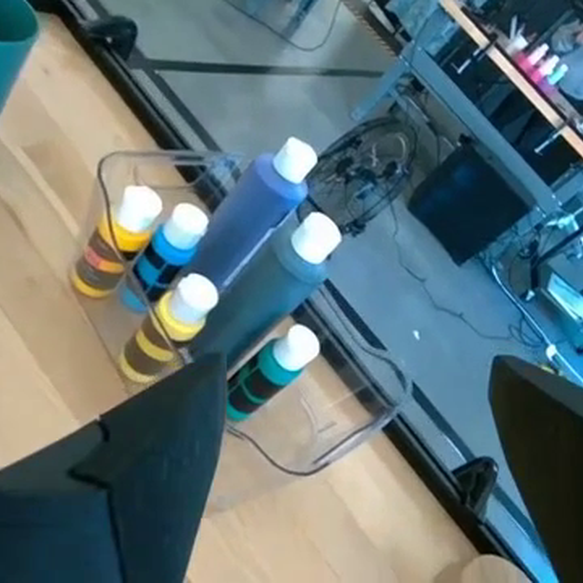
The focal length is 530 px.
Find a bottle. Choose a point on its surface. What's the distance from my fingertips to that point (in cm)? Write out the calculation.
Where the fingertips would meet: at (366, 376), depth ≈ 10.9 cm
Bottle: at (110, 253), depth ≈ 37.1 cm
Forward = object depth - fingertip depth = 37.1 - 10.9 = 26.2 cm
Right of the fingertips ≈ -15.5 cm
Down from the fingertips ≈ -4.2 cm
Total distance = √(forward² + right² + down²) = √(26.2² + (-15.5)² + (-4.2)²) = 30.7 cm
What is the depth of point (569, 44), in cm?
286.6
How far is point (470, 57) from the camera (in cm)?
279.3
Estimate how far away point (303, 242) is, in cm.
34.9
